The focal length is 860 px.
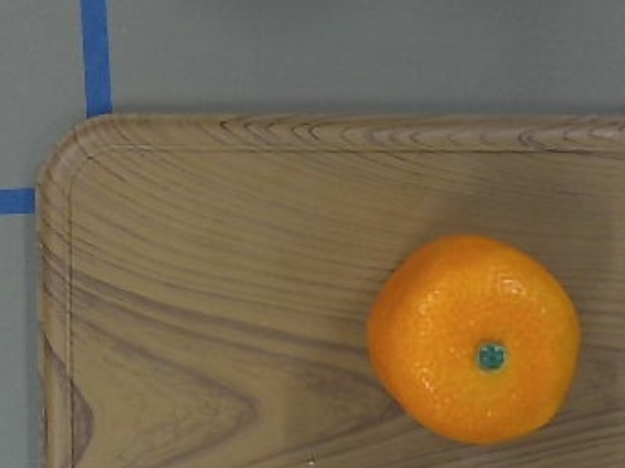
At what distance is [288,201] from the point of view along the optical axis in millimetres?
328

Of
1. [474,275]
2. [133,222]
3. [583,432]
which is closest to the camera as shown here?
[474,275]

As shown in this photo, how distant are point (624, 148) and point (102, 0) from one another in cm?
21.0

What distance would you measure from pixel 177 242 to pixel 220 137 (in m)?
0.043

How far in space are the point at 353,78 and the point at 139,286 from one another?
11.8 cm

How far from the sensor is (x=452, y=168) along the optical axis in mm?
336

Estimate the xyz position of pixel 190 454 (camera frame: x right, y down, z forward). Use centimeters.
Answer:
(-4.7, 8.5, 32.7)

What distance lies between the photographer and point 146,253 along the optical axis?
323 millimetres

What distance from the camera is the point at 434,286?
0.979ft

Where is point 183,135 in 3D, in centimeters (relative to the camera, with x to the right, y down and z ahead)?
(-4.9, -3.8, 32.5)

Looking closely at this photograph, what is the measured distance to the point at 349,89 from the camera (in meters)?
0.345

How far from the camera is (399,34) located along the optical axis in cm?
34.6

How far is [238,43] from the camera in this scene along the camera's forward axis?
1.112 ft

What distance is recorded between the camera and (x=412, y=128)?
33.5cm

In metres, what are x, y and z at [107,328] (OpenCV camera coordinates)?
(-0.078, 0.036, 0.322)

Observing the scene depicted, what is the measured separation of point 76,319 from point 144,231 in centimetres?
4.3

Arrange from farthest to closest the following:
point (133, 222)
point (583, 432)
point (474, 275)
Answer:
1. point (583, 432)
2. point (133, 222)
3. point (474, 275)

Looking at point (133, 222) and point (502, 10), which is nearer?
point (133, 222)

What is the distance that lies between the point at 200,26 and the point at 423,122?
3.74 inches

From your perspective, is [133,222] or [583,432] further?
[583,432]

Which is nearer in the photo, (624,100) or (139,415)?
(139,415)

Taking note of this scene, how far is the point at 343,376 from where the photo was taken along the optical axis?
33.3 centimetres

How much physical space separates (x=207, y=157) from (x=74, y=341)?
0.287 feet
